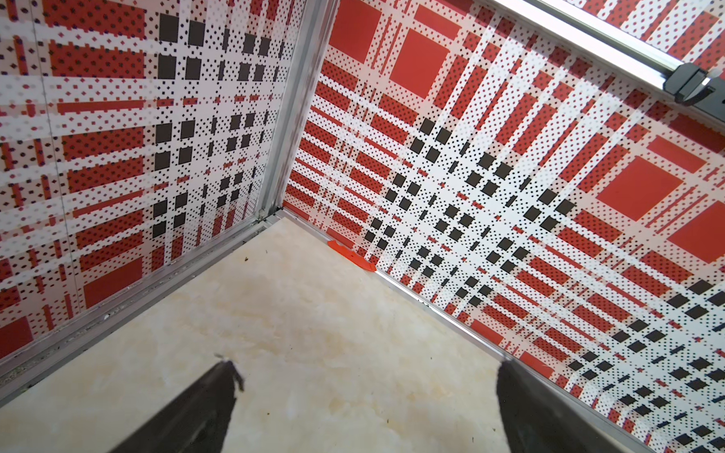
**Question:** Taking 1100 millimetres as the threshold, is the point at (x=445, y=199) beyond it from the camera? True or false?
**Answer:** False

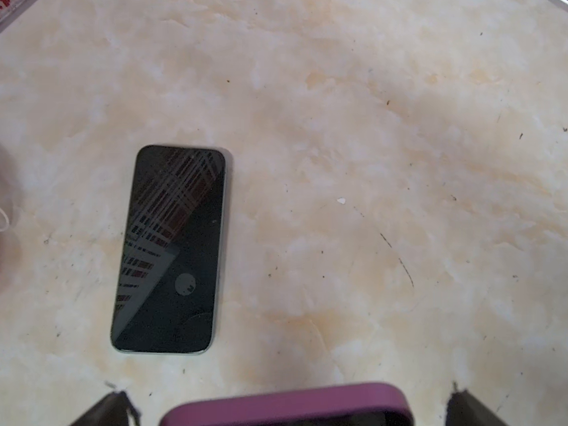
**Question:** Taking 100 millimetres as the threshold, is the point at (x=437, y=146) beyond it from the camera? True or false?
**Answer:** True

